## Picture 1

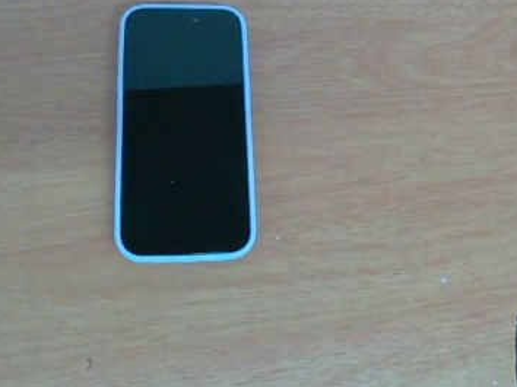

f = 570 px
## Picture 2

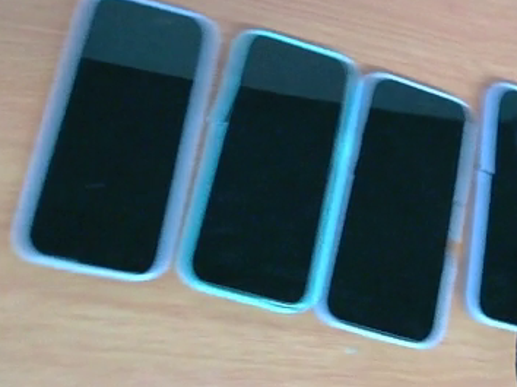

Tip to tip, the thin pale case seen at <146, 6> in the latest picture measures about 15 cm.
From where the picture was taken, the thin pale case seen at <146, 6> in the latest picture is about 33 cm away.
